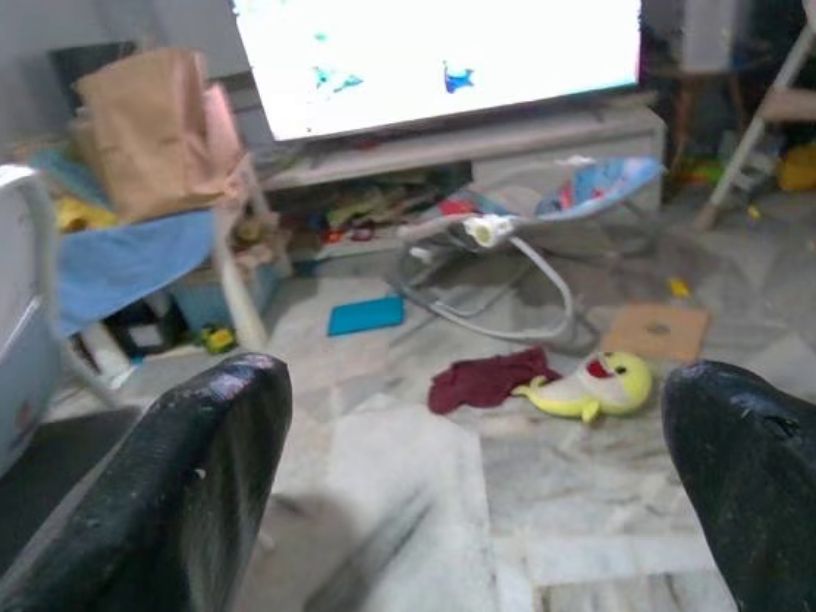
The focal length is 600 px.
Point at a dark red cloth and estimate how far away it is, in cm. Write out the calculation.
Position in the image: (476, 382)
Opposite edges: (429, 393), (551, 370)
Span in the image = √((551 − 429)² + (393 − 370)²) = 124 px
Physical span ≈ 26.9 cm
Depth = focal length × physical span / span in the image = 600 × 26.9 / 124 = 130.2 cm
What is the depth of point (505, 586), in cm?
93.5
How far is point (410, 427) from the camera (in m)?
1.25
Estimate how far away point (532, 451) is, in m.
1.13
